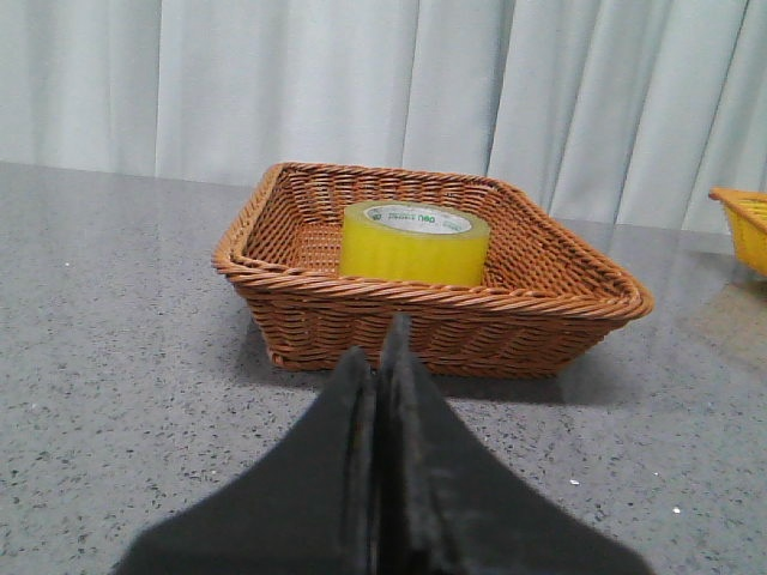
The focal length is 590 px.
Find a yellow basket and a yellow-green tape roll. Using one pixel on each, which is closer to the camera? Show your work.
Yellow basket: at (744, 206), depth ≈ 58.8 cm
Yellow-green tape roll: at (396, 240), depth ≈ 39.4 cm
Depths: 39.4 < 58.8
Answer: yellow-green tape roll
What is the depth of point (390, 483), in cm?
8.7
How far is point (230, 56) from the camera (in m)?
0.724
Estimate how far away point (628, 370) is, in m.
0.384
